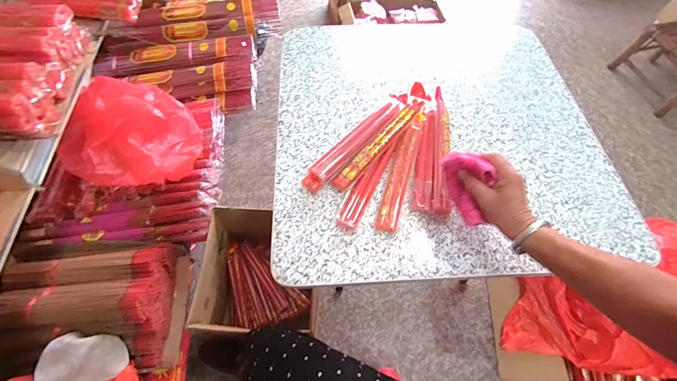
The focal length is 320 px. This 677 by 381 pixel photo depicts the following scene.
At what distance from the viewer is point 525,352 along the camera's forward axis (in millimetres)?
770

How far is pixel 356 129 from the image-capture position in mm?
656

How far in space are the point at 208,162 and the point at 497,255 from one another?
2.859 ft

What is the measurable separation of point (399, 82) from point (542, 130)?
0.333 m

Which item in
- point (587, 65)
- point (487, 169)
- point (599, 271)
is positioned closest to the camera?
point (599, 271)

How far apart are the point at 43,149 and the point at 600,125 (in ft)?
6.589

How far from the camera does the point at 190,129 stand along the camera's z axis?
1.037 meters

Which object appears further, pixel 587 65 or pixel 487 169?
pixel 587 65

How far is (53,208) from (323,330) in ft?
2.907

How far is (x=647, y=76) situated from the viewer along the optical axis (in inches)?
58.68

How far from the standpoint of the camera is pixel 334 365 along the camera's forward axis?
0.505m

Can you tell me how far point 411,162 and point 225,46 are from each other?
1072 mm

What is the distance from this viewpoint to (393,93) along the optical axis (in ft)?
2.411

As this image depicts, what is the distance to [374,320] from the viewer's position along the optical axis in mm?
1089

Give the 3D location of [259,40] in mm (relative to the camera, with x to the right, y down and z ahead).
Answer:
(-355, -669, 1426)

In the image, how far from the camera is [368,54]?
0.809 metres

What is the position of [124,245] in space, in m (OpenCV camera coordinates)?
(-0.610, 0.157, 0.910)

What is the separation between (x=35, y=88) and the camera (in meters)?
0.550

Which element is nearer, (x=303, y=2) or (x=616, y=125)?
(x=616, y=125)

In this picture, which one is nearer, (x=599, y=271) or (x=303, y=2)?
(x=599, y=271)

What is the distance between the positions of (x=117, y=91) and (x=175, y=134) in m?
0.183

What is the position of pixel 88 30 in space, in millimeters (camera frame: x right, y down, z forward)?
(-545, -348, 695)

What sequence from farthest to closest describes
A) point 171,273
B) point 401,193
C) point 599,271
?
point 171,273 > point 401,193 > point 599,271
